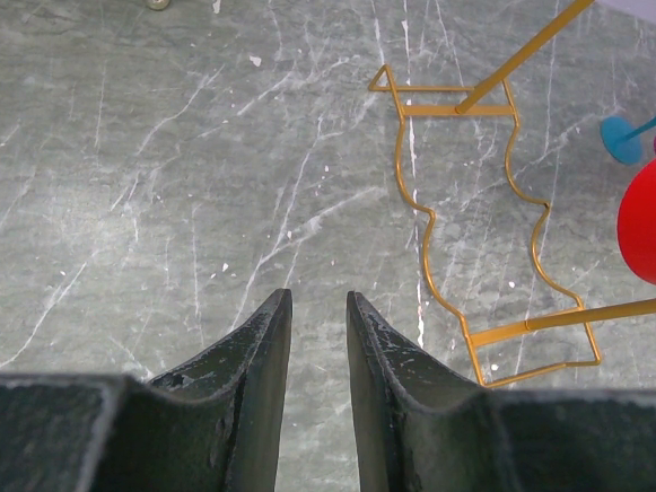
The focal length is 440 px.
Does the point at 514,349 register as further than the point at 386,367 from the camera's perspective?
Yes

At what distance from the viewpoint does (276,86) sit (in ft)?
1.49

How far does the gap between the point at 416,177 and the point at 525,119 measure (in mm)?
201

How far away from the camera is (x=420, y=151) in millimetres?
493

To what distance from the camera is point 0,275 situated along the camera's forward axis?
1.066 ft

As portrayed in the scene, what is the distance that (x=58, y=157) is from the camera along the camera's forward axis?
0.36 metres

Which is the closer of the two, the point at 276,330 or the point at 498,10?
the point at 276,330

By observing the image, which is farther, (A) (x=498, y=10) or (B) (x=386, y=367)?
(A) (x=498, y=10)

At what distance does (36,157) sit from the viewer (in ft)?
1.17

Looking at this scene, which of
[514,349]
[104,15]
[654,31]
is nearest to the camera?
[104,15]

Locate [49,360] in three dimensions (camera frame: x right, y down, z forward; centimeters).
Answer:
(-20.6, 8.5, 32.1)

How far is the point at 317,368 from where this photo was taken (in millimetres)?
387

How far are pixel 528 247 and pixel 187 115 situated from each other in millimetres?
395

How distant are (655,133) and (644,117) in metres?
0.03

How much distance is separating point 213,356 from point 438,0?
61.8cm

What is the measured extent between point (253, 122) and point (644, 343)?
520 mm

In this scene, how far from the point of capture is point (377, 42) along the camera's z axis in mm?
518

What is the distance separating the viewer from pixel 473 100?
1.476 ft

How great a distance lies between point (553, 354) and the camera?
476mm

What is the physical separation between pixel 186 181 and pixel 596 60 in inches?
24.74

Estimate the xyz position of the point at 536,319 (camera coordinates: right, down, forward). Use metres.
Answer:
(0.194, 0.069, 0.410)

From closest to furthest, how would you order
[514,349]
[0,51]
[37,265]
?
[37,265] < [0,51] < [514,349]

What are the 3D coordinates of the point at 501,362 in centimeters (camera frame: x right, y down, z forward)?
(17.8, 12.0, 45.2)
